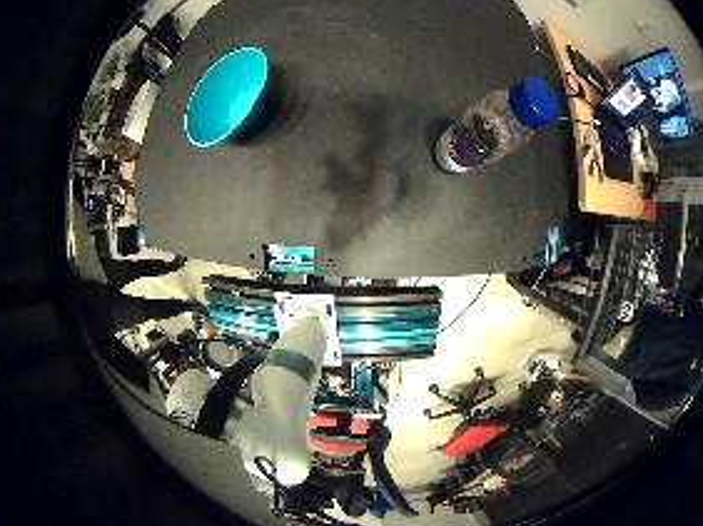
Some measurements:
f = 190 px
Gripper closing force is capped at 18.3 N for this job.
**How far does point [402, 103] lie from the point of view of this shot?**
23.5 centimeters

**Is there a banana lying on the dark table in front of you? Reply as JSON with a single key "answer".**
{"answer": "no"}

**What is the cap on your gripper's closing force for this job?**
18.3 N

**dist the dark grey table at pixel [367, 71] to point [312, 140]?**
16.8 centimeters

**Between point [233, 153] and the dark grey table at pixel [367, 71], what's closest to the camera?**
the dark grey table at pixel [367, 71]

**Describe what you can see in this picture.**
A fisheye view shows a dark grey table with a turquoise bowl and a clear bottle with a blue cap on it, with robot equipment and a cluttered room around it.

